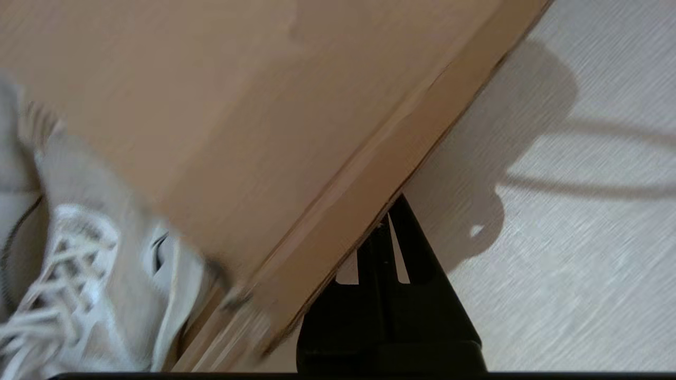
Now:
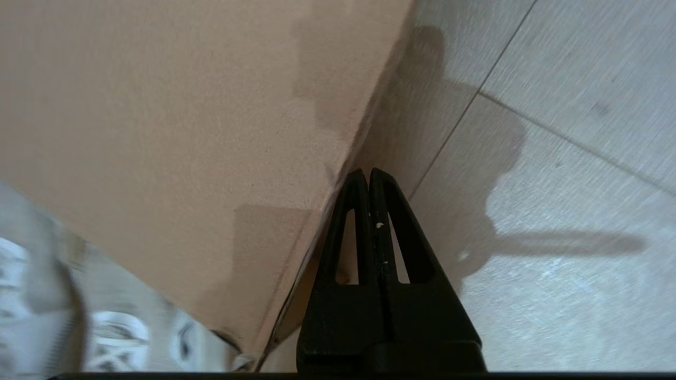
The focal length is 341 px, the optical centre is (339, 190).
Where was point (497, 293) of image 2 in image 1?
[538, 226]
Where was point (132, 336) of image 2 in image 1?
[100, 237]
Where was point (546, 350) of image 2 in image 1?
[582, 294]
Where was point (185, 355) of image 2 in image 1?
[158, 267]
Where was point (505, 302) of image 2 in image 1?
[546, 237]
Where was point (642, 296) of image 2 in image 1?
out of view
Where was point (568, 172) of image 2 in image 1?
[662, 87]
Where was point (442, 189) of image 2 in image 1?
[497, 96]
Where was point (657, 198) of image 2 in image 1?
out of view
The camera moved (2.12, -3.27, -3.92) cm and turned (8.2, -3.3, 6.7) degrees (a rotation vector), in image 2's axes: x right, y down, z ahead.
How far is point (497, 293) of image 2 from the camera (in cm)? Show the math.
Match in image 1: (538, 226)
Lens distortion: small
Without the rotation = (538, 226) rotated by (-8.2, 3.3, -6.7) degrees = (576, 252)
Parallax in x = 576 - 497 = 79 px
Pixels from centre = 576 - 339 = 237 px
Depth = (focal length × move right - pixels from centre × move ahead) / parallax = (341 × 2.12 - 237 × (-3.92)) / 79 = (722.92 - (-929.04)) / 79 = 1651.96 / 79 = 20.9 cm
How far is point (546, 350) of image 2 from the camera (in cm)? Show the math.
Match in image 1: (582, 294)
Lens distortion: small
Without the rotation = (582, 294) rotated by (-8.2, 3.3, -6.7) degrees = (642, 322)
Parallax in x = 642 - 546 = 96 px
Pixels from centre = 642 - 339 = 303 px
Depth = (focal length × move right - pixels from centre × move ahead) / parallax = (341 × 2.12 - 303 × (-3.92)) / 96 = (722.92 - (-1187.76)) / 96 = 1910.68 / 96 = 19.9 cm
